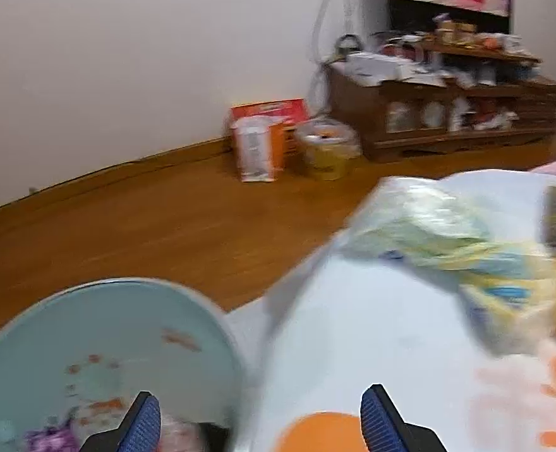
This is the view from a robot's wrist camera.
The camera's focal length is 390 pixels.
**Question:** The point at [14, 401] from the point at [225, 135], distance, in m? Tell me briefly.
**Answer:** 1.84 m

**Question:** Quick one: depth of the point at [305, 343], in m? Answer in a sentence.
**Answer:** The point at [305, 343] sits about 0.20 m away.

**Question:** How far away does the point at [23, 215] sit from the point where this was shot, in m? Tell me briefly.
**Answer:** 1.71 m from the camera.

**Question:** does the point at [313, 218] sit further than 0.9 m away from the lens
Yes or no?
**Answer:** yes

